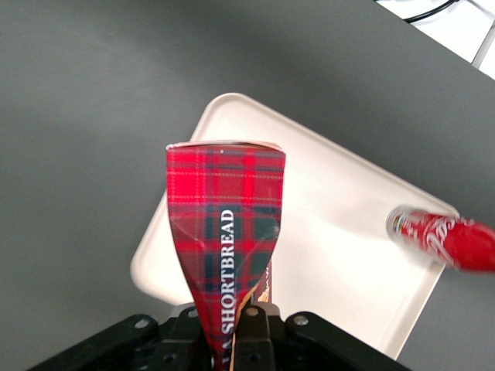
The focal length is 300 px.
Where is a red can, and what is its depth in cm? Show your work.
Pixel: (444, 236)
Endpoints: (437, 261), (447, 216)
Size in the image = sqrt((447 - 437)^2 + (261 - 216)^2) = 46 px
True size: about 5.0 cm
Distance = focal length * true size / size in the image = 300 * 5.0 / 46 = 32.6 cm
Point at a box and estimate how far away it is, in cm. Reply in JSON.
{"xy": [227, 231], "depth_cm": 9.5}
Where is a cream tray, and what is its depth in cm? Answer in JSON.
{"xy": [340, 254], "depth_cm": 39.6}
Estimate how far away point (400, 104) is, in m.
0.386
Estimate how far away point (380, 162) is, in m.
0.391
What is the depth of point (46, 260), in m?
0.361
